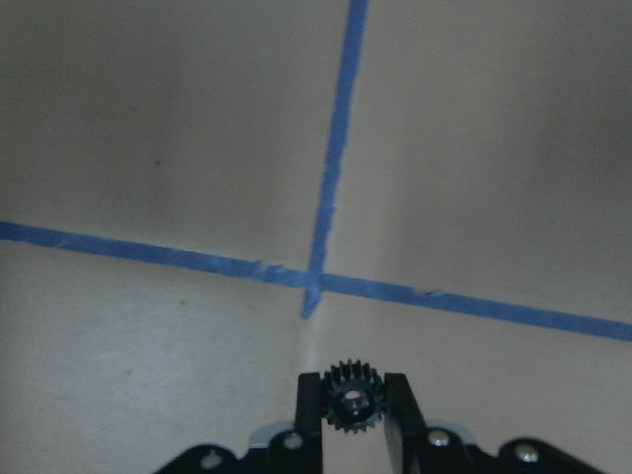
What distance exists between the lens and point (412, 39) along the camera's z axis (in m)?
0.242

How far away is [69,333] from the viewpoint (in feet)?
0.846

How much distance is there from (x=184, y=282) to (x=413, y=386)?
141 millimetres

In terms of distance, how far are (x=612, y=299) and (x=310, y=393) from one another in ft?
0.659

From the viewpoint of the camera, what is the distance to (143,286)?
0.255 metres

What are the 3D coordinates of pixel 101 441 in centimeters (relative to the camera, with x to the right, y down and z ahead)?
(-12.5, 11.8, 26.4)

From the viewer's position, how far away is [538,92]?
24.4 centimetres

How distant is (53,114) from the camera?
24.7 cm

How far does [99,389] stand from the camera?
10.26 inches

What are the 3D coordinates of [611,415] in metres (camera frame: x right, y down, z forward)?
(0.168, 0.102, 0.260)

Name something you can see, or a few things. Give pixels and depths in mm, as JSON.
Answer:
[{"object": "small black toothed bearing gear", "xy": [352, 399], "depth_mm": 152}]

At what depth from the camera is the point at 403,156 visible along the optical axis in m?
0.248

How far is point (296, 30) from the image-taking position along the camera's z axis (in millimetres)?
242

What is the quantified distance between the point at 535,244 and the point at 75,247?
253mm

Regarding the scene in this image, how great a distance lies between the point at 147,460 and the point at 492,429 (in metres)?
0.199

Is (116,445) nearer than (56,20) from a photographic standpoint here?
No
